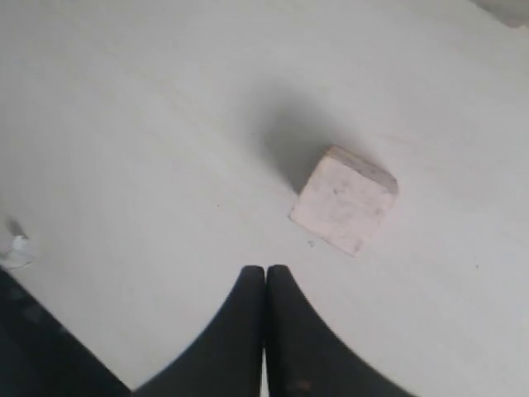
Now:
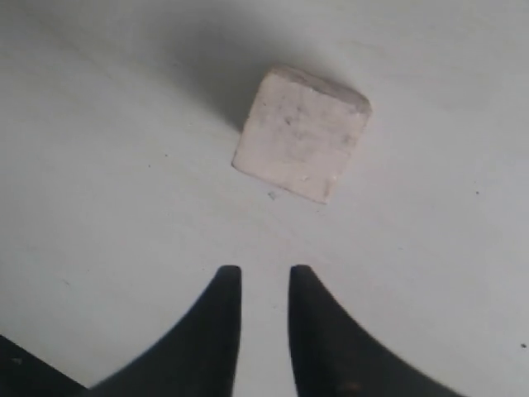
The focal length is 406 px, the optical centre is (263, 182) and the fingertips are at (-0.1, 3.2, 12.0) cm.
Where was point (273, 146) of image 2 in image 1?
[321, 208]
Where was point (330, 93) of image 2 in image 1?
[369, 176]
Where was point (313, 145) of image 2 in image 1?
[352, 212]
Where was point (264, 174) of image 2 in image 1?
[312, 228]
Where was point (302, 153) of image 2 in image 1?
[343, 216]
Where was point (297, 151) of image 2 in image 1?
[339, 214]
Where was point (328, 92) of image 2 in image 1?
[368, 175]
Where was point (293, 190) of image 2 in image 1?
[332, 243]
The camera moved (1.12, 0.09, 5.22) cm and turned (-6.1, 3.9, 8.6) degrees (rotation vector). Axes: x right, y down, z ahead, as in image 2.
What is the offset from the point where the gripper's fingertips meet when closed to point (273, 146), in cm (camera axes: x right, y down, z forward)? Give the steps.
Match in image 1: (321, 208)
Lens distortion: small
With the camera's turn undone = (321, 208) rotated by (6.1, -3.9, -8.6) degrees = (293, 158)
Shift in x = 293 - 273 = 20 px
Pixels from centre = 293 - 263 = 30 px
Depth = (focal length × move right - pixels from centre × move ahead) / shift = (406 × 1.12 - 30 × 5.22) / 20 = (454.72 - 156.6) / 20 = 298.12 / 20 = 14.9 cm
Right of the camera = (x - centre x) × depth / focal length = (273 - 263) × 14.9 / 406 = 0.4 cm
Down from the camera = (y - centre y) × depth / focal length = (146 - 182) × 14.9 / 406 = -1.3 cm
Offset = (right, down, depth) - fingertips = (0.4, -1.3, 14.9) - (-0.1, 3.2, 12.0) = (0.5, -4.5, 2.9) cm
Would the fingertips close on that exact spot? no
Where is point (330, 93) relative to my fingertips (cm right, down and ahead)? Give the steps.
Match in image 1: (369, 176)
Lens distortion: small
With the camera's turn undone = (369, 176) rotated by (6.1, -3.9, -8.6) degrees = (336, 119)
Shift in y = 119 - 93 = 26 px
Pixels from centre = 119 - 182 = -63 px
Depth = (focal length × move down - pixels from centre × move ahead) / shift = (406 × 0.09 - (-63) × 5.22) / 26 = (36.54 - (-328.86)) / 26 = 365.4 / 26 = 14.1 cm
Right of the camera = (x - centre x) × depth / focal length = (330 - 263) × 14.1 / 406 = 2.3 cm
Down from the camera = (y - centre y) × depth / focal length = (93 - 182) × 14.1 / 406 = -3.1 cm
Offset = (right, down, depth) - fingertips = (2.3, -3.1, 14.1) - (-0.1, 3.2, 12.0) = (2.4, -6.3, 2.1) cm
Would the fingertips close on that exact spot? no
